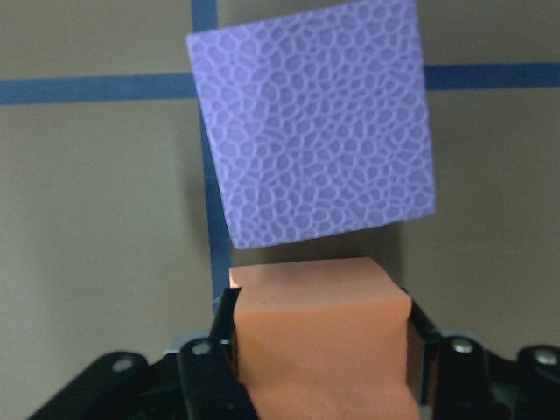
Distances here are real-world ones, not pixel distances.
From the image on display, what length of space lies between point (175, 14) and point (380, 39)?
0.094 metres

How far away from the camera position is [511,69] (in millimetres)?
169

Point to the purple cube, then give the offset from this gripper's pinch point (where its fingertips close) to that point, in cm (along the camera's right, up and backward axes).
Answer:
[315,122], offset (-0.4, 6.1, 5.0)

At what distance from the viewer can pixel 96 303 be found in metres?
0.190

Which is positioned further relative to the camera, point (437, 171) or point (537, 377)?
point (437, 171)

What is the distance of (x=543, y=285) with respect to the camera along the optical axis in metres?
0.194

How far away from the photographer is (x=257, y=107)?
107 mm

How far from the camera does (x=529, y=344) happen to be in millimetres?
202

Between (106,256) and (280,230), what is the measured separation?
0.350 feet

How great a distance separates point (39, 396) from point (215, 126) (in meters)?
0.181

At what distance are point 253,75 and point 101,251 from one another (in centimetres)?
12.1

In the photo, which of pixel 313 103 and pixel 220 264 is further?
pixel 220 264

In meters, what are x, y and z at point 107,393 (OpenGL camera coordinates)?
(-0.040, -0.042, -0.092)

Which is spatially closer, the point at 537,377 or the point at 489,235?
the point at 537,377

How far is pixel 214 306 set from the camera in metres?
0.192

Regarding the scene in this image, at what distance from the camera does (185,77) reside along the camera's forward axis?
166 millimetres

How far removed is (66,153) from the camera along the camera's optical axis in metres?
0.173

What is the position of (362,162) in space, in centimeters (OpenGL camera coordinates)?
(2.1, 1.3, -11.2)
